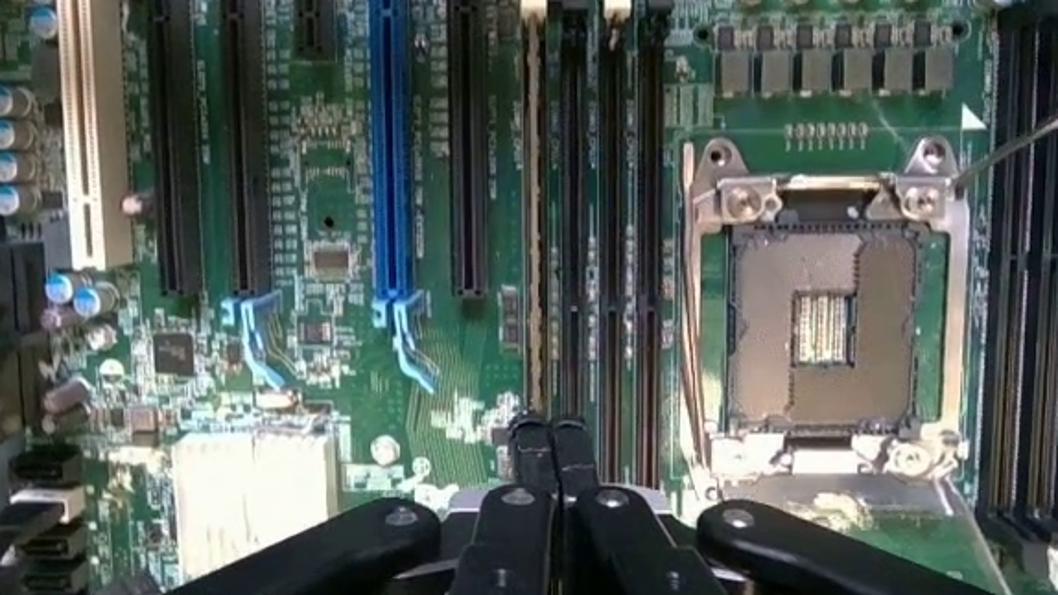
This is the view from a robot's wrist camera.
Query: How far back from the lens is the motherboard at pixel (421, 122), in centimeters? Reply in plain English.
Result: Looks like 19.9 centimeters.
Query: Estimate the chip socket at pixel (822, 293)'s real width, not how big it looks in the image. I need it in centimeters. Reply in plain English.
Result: 4.9 centimeters, roughly.
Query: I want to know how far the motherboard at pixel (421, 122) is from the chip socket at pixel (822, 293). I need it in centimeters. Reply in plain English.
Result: About 11.9 centimeters, straight-line.
